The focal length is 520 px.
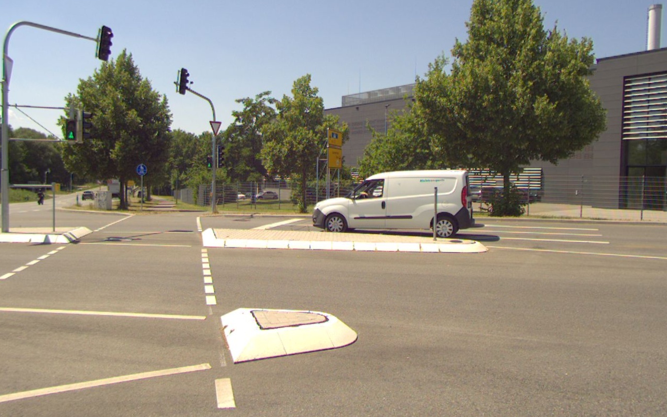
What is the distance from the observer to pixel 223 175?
5416 cm

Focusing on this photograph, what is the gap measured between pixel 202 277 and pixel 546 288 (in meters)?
5.06

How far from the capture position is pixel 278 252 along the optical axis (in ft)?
35.4

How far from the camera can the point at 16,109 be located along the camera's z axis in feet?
41.7

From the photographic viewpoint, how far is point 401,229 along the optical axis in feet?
52.2

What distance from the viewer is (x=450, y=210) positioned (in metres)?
14.5

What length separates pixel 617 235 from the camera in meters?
14.8

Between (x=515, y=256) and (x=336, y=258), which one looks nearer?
(x=336, y=258)

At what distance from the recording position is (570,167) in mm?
49604

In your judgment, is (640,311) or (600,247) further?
(600,247)

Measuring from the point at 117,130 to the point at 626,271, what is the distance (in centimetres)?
3188

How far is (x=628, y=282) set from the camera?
331 inches

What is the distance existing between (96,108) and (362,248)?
97.8 feet

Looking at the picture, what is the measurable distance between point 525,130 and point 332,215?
10.3 m

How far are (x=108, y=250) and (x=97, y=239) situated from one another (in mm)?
1852

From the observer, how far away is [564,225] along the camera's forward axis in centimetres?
1713

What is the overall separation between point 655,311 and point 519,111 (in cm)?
1538

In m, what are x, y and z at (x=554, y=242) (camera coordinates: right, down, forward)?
(5.29, 0.79, 13.19)

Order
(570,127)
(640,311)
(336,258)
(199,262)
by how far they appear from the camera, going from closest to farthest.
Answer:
1. (640,311)
2. (199,262)
3. (336,258)
4. (570,127)

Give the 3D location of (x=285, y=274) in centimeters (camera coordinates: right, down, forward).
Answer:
(-79, 102, 833)

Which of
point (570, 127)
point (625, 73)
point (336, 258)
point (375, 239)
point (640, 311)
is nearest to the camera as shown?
point (640, 311)

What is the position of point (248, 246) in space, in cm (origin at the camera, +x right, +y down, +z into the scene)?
(-196, 82, 1168)

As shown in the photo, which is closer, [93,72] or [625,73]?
[93,72]
